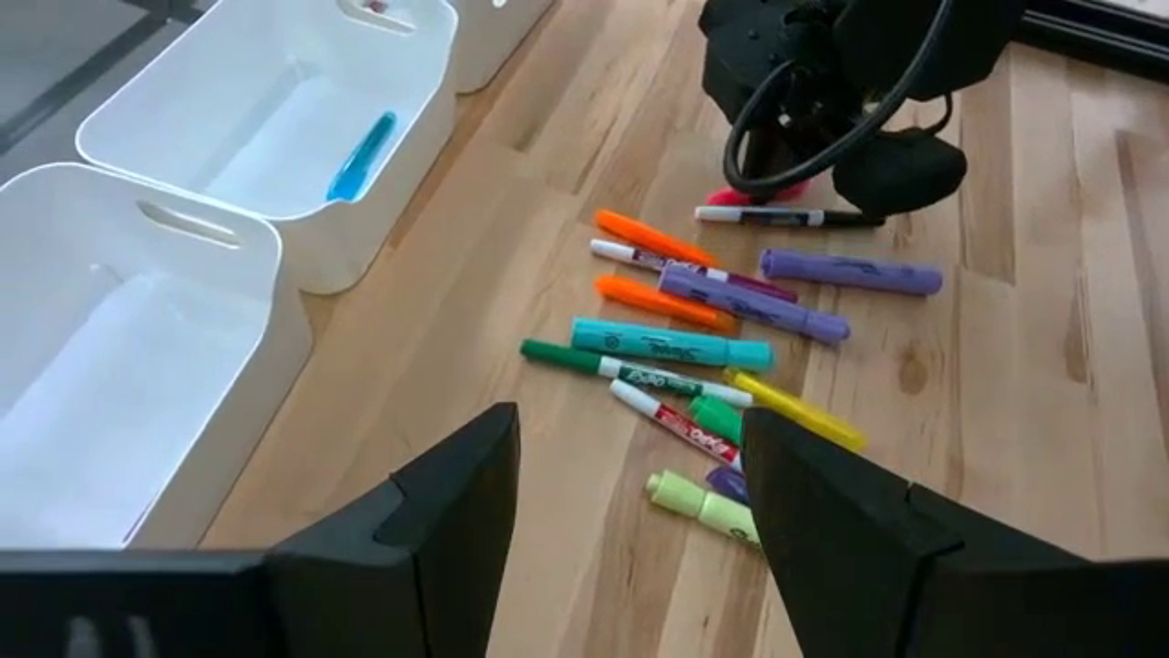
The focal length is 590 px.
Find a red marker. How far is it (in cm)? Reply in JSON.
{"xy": [713, 445], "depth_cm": 32.5}
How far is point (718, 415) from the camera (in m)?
0.329
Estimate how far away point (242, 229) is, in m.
0.288
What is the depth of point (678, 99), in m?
0.473
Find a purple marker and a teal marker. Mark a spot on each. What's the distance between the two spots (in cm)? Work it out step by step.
Purple marker: pixel (916, 280), depth ≈ 38.8 cm
Teal marker: pixel (607, 337), depth ≈ 34.8 cm
Offset across the image ≈ 20.8 cm
Depth offset = 38.8 - 34.8 = 4.0 cm
Distance = sqrt(offset across the image^2 + depth offset^2) = sqrt(20.8^2 + 4.0^2) = 21.2 cm
